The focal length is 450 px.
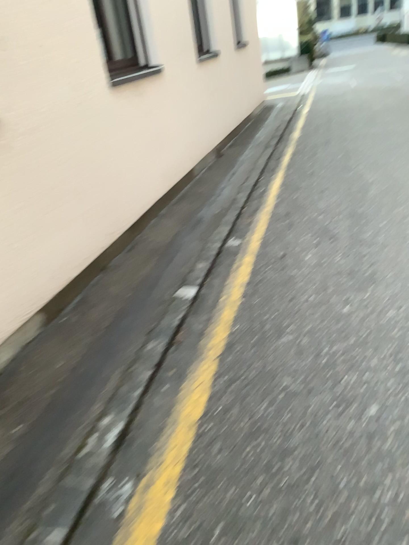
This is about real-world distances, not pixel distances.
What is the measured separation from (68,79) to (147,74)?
4.19 ft

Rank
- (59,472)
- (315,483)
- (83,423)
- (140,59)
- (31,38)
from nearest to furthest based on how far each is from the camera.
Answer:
1. (315,483)
2. (59,472)
3. (83,423)
4. (31,38)
5. (140,59)

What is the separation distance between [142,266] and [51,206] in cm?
79

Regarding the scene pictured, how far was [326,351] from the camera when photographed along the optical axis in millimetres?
2068

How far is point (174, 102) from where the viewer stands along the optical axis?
15.3ft

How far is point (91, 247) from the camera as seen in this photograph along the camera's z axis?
3.01 meters

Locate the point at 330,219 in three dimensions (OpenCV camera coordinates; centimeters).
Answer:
(99, -37, 354)

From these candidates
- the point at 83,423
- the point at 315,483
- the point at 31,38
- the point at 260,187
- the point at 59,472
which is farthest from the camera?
the point at 260,187

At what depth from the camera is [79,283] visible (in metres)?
2.87

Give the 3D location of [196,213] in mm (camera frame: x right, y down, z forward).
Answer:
(-67, -476, 4035)

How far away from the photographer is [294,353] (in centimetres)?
210

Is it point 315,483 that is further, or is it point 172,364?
point 172,364

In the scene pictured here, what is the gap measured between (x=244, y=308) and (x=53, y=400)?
1100 millimetres

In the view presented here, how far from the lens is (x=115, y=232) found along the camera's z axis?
3332 mm

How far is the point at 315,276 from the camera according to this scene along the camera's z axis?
2.73m

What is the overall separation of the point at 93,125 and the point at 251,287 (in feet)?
4.97

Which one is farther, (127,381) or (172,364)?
(172,364)

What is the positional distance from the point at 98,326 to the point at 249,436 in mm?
1129

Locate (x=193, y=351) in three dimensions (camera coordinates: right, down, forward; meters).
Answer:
(-0.05, 0.42, 2.25)

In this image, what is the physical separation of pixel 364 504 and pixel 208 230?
254 centimetres

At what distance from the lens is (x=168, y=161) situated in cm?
447

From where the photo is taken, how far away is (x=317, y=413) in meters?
1.74

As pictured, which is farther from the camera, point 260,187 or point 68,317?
point 260,187
